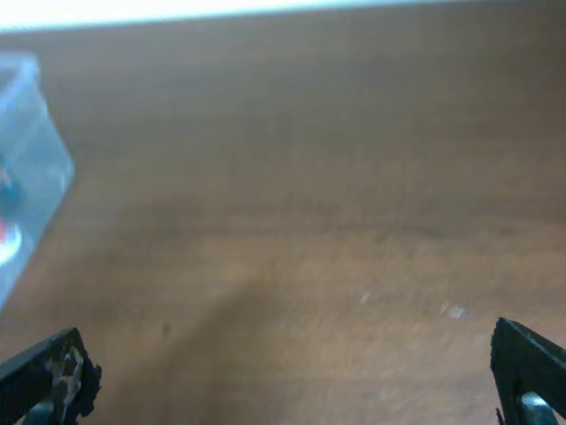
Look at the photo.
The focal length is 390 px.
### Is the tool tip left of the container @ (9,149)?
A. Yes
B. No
B

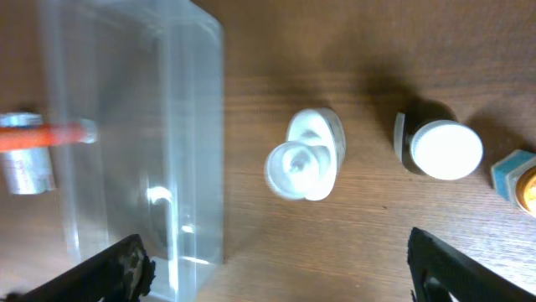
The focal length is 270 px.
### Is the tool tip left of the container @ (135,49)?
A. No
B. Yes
A

